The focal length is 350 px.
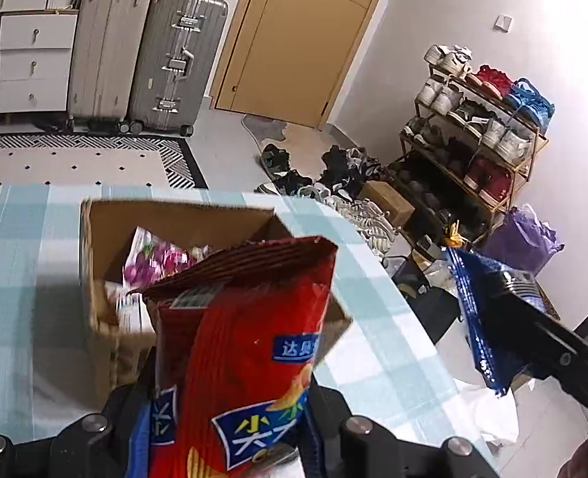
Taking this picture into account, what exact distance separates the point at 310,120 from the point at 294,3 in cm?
95.9

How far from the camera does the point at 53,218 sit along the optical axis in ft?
1.229

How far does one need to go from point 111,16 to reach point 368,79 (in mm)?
1846

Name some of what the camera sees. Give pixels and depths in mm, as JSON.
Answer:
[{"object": "open brown cardboard box", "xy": [180, 231], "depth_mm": 350}, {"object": "glossy red crinkled chip bag", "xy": [237, 367], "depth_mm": 85}, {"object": "pink-and-white sachet", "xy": [161, 257], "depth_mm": 329}]

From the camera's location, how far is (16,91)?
1.107 metres

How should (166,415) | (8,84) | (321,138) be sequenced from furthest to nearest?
(321,138) → (8,84) → (166,415)

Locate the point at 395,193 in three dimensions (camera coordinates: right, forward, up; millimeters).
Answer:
(532, 1739, 237)

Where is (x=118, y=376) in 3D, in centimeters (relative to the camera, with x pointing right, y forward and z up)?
(-12.9, 22.0, -10.2)

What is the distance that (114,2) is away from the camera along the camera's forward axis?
3.544ft

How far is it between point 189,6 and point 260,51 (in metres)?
0.878

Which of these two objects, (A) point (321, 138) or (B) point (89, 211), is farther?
(A) point (321, 138)

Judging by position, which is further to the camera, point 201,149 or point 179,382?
point 201,149

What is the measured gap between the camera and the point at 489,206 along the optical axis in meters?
1.444

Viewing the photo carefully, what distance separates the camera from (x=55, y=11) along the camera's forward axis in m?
0.977

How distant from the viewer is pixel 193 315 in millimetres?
93

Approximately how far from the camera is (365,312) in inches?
19.23

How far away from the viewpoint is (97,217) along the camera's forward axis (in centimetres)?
29.6

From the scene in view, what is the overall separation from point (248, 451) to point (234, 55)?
232.0 centimetres
